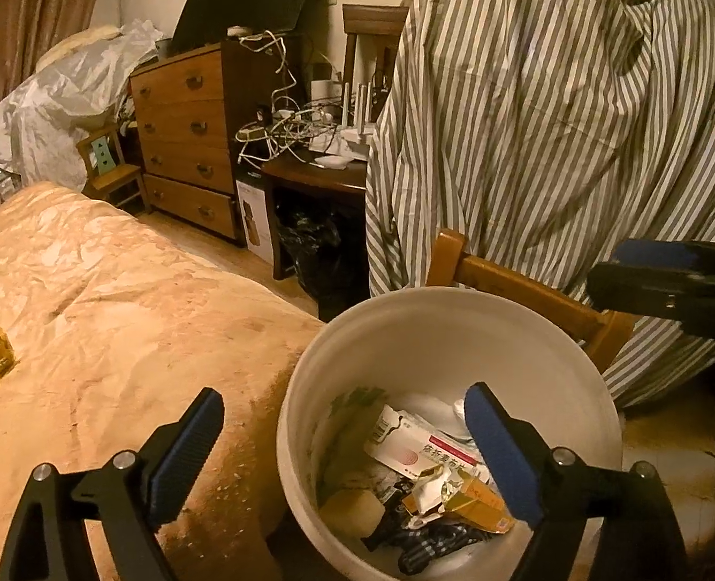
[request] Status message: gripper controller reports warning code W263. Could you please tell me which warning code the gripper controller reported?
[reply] Warning code W263.
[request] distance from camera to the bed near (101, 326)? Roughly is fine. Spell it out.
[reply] twenty-five centimetres
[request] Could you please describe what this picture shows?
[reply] A cluttered room is seen past dark gripper fingers, with a pale bin holding some rubbish, a bed-like surface under an orange-tan cover, a wooden dresser, chairs and a large striped cloth.
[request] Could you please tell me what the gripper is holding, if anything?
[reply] It doesn't appear to be holding anything.
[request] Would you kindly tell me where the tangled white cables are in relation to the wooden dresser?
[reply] The tangled white cables are next to the dresser, on its right.
